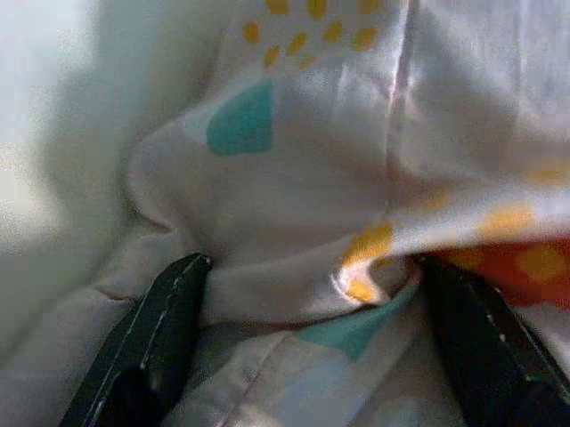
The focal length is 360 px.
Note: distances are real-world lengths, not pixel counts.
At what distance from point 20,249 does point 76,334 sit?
0.91 inches

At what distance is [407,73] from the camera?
0.081 metres

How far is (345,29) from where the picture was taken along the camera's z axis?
8.9 centimetres

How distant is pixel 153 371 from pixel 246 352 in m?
0.019

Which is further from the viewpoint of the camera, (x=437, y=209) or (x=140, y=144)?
(x=140, y=144)

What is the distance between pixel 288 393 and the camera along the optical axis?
7.3 cm

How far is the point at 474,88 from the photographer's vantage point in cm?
8.0

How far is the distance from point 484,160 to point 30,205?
0.106 metres

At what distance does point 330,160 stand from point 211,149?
33mm

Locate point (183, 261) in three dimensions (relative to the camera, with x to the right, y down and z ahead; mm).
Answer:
(-27, 12, 93)

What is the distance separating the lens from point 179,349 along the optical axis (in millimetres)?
80

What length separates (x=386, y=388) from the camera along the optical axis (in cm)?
8.2

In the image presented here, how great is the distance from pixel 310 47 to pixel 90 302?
86mm

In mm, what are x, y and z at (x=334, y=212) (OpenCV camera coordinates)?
(11, 0, 88)

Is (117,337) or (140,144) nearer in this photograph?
(117,337)

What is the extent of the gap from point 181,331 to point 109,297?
2.7 cm

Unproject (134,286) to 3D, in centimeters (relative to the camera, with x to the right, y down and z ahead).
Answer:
(-4.1, 2.0, 9.7)

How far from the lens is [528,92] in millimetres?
79

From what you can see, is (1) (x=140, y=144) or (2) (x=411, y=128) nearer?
(2) (x=411, y=128)

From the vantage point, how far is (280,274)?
84 millimetres

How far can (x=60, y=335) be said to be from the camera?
0.085 m
